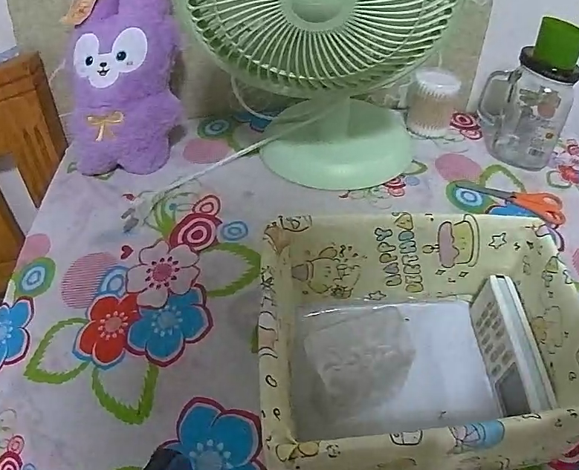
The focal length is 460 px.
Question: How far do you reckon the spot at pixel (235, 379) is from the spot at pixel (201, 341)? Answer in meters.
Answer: 0.044 meters.

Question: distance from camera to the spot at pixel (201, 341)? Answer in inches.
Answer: 13.6 inches.

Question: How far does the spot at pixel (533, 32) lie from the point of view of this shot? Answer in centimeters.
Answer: 51.5 centimeters.

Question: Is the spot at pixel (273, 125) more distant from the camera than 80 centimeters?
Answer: Nope.

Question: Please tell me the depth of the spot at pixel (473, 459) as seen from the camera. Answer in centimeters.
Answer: 20.9 centimeters.

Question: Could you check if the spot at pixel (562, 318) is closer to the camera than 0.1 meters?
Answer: Nope.

